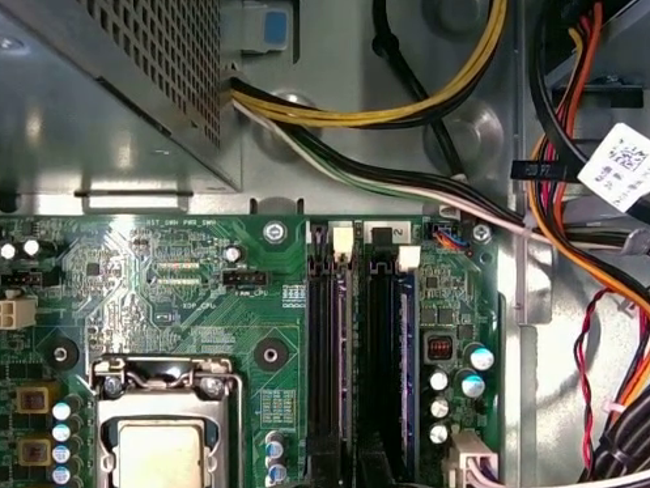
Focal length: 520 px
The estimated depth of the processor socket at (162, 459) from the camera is 17.5 cm.
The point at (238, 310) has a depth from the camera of 18.2 cm.
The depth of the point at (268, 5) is 19.5 cm.
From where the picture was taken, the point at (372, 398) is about 17.3 cm away.
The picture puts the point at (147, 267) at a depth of 18.2 cm.
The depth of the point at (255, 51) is 19.3 cm.
